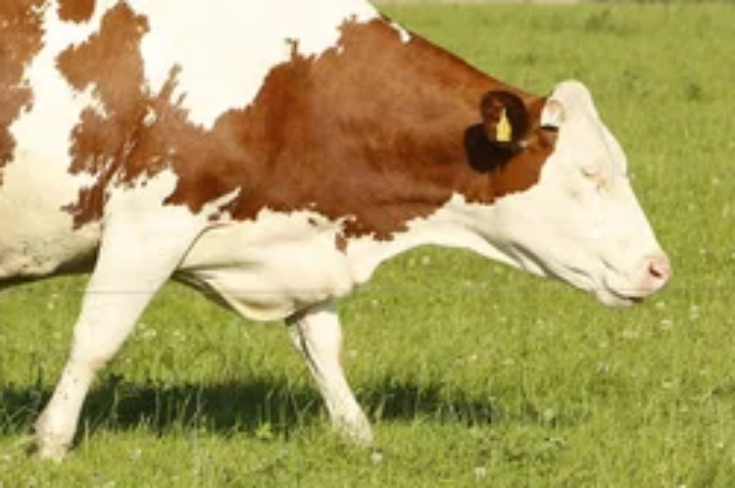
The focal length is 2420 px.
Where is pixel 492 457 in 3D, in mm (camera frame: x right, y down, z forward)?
(546, 931, 10666)

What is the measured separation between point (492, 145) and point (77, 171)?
2.06 metres

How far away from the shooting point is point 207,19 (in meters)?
11.4

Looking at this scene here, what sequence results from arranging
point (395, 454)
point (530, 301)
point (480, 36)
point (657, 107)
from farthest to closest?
1. point (480, 36)
2. point (657, 107)
3. point (530, 301)
4. point (395, 454)

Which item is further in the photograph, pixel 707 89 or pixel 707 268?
pixel 707 89

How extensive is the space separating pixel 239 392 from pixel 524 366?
5.21 feet

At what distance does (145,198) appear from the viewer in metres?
11.2

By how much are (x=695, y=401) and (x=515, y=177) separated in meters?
1.51

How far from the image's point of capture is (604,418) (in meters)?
11.8

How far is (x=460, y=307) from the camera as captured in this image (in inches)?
656

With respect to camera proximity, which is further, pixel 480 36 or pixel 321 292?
pixel 480 36

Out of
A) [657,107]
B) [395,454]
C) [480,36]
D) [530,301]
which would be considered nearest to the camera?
[395,454]

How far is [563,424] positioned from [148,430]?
6.63ft

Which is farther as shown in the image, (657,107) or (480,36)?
(480,36)

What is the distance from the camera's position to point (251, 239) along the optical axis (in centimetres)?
1156

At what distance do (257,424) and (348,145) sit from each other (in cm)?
159

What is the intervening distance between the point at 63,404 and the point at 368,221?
175cm

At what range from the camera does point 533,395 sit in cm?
1276

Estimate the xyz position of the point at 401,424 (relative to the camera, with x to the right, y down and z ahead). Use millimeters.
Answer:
(165, 887, 11954)

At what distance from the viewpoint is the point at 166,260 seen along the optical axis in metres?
11.2

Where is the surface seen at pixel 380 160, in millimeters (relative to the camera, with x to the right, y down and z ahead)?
(64, -406, 11748)

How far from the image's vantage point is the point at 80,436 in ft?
38.8

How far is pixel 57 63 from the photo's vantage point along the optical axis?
11.2 meters
